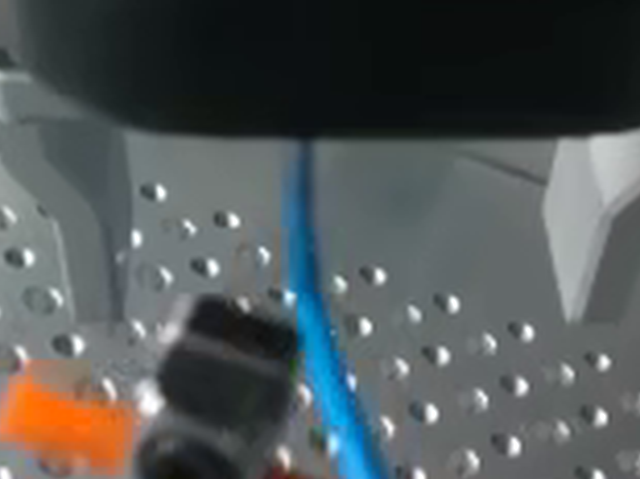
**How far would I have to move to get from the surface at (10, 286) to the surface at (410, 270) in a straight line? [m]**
0.103 metres

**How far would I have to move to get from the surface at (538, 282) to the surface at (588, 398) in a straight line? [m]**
0.040 metres

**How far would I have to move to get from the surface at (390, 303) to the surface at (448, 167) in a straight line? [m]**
0.065 metres

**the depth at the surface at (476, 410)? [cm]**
29.3 centimetres

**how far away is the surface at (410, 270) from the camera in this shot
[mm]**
324 millimetres

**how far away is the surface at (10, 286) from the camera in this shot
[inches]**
11.0 inches

